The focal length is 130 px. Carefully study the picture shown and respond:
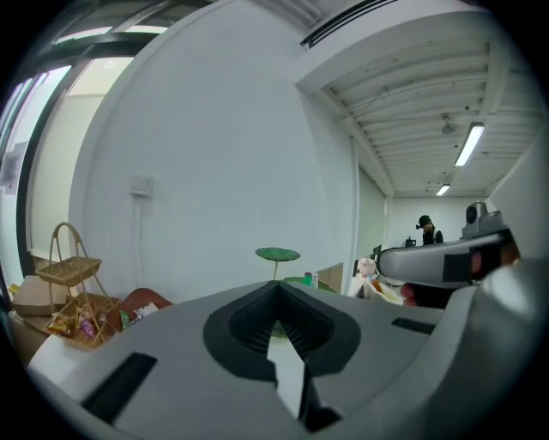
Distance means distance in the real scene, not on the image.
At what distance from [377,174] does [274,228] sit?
331.2cm

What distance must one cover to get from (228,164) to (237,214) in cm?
25.8

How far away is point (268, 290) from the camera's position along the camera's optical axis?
0.091 metres

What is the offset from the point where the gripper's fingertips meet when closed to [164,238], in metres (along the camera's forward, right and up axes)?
(0.338, -0.486, -0.034)

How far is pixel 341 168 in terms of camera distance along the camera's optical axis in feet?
4.408

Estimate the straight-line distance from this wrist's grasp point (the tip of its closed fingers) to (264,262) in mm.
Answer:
681

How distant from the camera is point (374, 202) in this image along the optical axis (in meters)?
2.940

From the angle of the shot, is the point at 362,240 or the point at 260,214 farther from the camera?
the point at 362,240

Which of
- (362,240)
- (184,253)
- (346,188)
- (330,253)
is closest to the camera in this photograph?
(184,253)

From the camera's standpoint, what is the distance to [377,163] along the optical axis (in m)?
2.215

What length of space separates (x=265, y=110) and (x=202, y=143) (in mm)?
496

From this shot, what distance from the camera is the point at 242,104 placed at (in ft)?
2.016

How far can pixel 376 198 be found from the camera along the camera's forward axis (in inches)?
120.46

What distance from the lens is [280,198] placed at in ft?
2.660

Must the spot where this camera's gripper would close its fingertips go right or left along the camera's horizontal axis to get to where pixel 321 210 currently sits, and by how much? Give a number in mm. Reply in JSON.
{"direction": "right", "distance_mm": 376}

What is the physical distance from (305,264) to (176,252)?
86.4 cm

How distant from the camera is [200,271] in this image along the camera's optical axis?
0.537 metres

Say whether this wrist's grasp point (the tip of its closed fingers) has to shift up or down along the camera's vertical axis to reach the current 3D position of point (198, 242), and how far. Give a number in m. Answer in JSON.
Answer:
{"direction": "down", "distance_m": 0.060}

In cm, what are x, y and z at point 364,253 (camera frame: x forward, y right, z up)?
(256.3, 200.8, -81.9)

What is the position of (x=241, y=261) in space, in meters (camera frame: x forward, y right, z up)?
(0.664, -0.189, -0.235)

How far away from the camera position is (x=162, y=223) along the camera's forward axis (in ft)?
1.456

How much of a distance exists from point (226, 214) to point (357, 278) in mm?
2812

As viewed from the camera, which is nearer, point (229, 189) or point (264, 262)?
point (229, 189)

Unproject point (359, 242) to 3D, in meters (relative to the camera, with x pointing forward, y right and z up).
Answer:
(2.302, 1.655, -0.495)

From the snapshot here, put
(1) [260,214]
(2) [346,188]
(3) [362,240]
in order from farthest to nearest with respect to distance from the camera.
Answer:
(3) [362,240]
(2) [346,188]
(1) [260,214]

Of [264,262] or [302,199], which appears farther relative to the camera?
[302,199]

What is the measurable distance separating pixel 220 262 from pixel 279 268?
0.388m
